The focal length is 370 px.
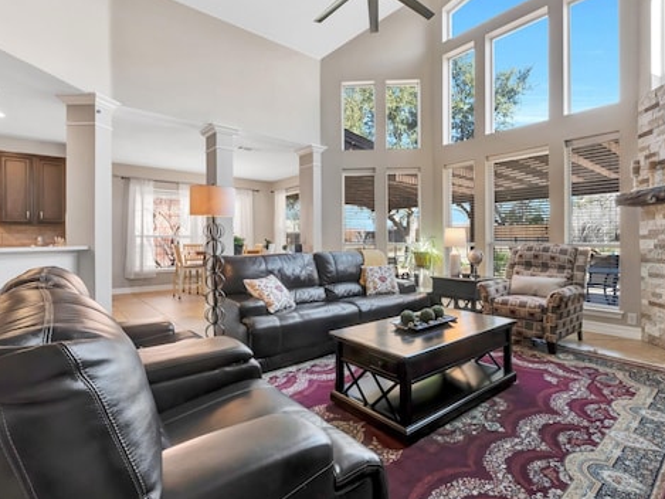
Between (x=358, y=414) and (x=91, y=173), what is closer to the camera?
(x=358, y=414)

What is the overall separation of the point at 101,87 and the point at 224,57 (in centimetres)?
155

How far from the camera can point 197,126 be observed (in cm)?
478

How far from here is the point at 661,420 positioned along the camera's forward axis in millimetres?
2053

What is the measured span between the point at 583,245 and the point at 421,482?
3837 mm

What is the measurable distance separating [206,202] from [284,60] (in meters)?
3.11

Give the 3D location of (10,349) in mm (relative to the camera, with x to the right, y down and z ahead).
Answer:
(-542, 169, 669)

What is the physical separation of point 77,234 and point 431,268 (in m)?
4.51

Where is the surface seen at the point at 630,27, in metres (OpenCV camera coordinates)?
(3.21, -2.39, 3.72)

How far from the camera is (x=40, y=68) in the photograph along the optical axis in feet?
10.7

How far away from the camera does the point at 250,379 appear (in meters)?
1.76

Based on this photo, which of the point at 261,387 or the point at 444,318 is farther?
the point at 444,318

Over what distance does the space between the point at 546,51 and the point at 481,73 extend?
2.87 ft

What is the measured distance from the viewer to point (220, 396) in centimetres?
159

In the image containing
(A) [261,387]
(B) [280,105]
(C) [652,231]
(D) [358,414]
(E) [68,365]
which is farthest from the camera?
(B) [280,105]

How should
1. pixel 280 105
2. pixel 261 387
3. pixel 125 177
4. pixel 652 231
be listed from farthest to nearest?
pixel 125 177 > pixel 280 105 > pixel 652 231 > pixel 261 387

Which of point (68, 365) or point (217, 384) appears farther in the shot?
point (217, 384)

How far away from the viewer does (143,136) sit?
533 centimetres

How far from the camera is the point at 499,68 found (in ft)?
16.6

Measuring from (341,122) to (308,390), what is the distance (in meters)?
4.42

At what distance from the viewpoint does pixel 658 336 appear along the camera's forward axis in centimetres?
338

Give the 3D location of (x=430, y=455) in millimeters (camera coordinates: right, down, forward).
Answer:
(494, 1027, 1827)

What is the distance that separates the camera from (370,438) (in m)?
2.01
